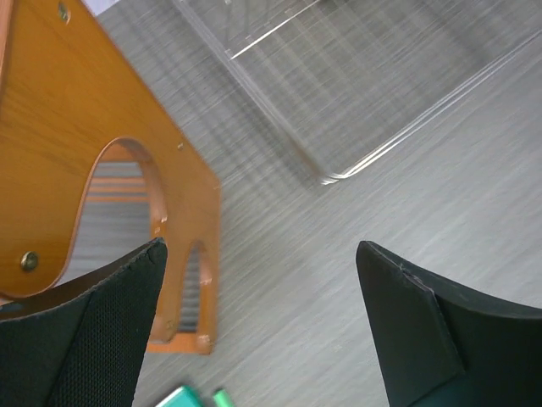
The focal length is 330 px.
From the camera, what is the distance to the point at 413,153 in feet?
1.29

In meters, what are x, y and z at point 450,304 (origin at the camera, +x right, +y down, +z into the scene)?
(0.042, 0.023, 0.077)

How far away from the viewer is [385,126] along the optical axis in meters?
0.40

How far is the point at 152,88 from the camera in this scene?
1.393ft

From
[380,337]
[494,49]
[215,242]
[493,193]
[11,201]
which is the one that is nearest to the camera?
[11,201]

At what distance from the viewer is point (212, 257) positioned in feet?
1.09

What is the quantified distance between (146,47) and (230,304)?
0.35 m

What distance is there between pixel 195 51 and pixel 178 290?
1.093ft

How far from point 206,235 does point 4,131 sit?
0.22 metres

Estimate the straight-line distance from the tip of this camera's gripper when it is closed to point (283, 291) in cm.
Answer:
23.7

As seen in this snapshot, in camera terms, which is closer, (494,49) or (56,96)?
(56,96)

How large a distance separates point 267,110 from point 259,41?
97 millimetres

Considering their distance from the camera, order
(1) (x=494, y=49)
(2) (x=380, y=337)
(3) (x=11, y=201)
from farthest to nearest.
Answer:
(1) (x=494, y=49), (2) (x=380, y=337), (3) (x=11, y=201)

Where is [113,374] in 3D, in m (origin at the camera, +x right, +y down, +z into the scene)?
(-0.047, 0.050, 0.097)

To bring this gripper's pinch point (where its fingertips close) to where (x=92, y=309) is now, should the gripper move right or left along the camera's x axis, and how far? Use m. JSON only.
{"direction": "left", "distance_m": 0.043}

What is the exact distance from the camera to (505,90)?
404 mm

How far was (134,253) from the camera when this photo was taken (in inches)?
4.91

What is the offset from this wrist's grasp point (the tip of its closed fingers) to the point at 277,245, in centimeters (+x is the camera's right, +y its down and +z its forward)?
(1.0, 2.8, 23.3)

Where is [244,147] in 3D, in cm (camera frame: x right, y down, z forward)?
(-3.3, -7.1, 40.6)

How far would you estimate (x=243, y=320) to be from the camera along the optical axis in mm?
368

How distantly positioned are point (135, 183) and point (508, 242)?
437mm

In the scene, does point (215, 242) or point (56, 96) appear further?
point (215, 242)

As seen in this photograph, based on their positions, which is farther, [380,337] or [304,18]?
[304,18]

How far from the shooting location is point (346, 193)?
1.277ft

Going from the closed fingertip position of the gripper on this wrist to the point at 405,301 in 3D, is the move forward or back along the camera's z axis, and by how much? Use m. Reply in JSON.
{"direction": "back", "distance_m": 0.049}

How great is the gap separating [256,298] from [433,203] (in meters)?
0.23

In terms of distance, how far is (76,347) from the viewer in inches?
3.06
